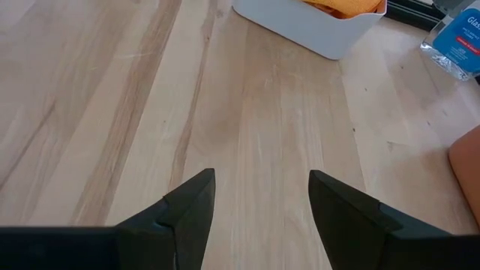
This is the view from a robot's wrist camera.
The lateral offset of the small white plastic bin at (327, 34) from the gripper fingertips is 4 in right.
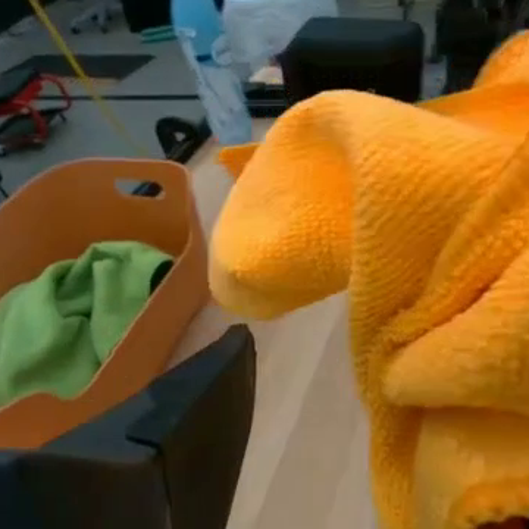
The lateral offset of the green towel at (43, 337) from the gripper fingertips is 9 in left.
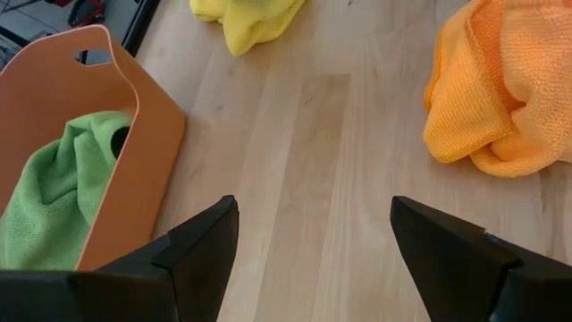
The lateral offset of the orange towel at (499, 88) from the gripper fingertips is 4 in right.
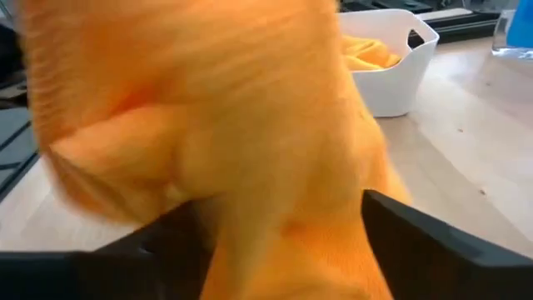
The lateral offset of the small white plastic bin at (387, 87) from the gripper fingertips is 4 in right.
